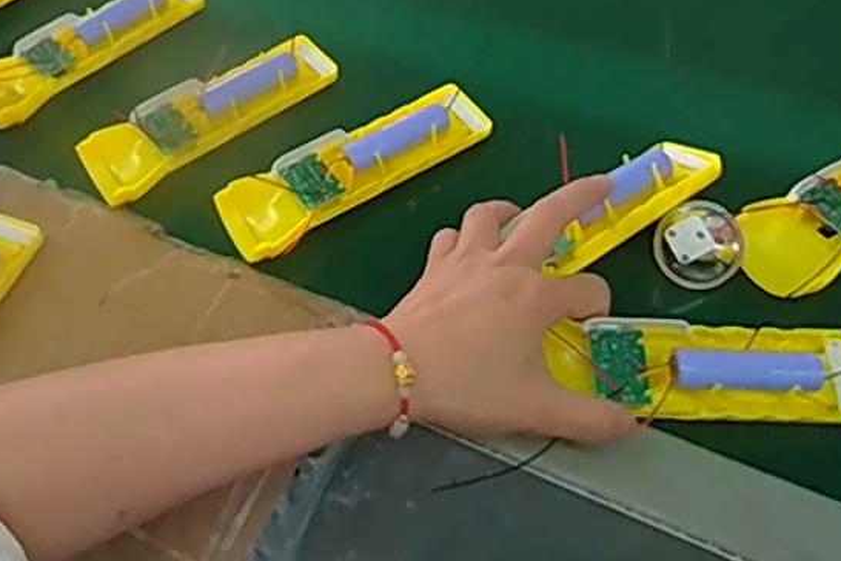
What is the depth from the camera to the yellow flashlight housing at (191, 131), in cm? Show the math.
Opposite edges: (89, 180), (317, 46)
True size across the line of sight ≈ 16.4 cm
Size in the image = √((317 − 89)² + (180 − 46)²) = 264 px
Focal length ≈ 880 px
Distance from the camera = focal length × true size ÷ size in the image = 880 × 16.4 ÷ 264 = 54.7 cm
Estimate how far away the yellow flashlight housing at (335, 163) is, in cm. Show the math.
Opposite edges: (227, 236), (478, 105)
True size across the line of sight ≈ 16.4 cm
Size in the image = √((478 − 227)² + (236 − 105)²) = 283 px
Distance from the camera = focal length × true size ÷ size in the image = 880 × 16.4 ÷ 283 = 51.0 cm
